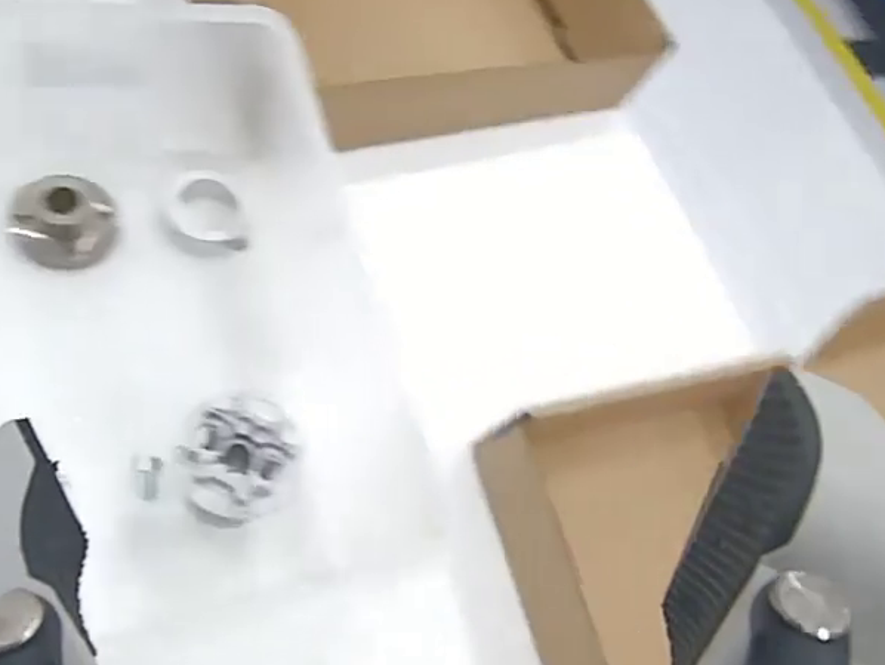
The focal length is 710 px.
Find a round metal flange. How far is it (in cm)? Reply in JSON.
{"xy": [61, 225], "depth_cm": 36.8}
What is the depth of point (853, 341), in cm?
43.5
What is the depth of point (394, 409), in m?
0.400
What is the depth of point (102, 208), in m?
0.379
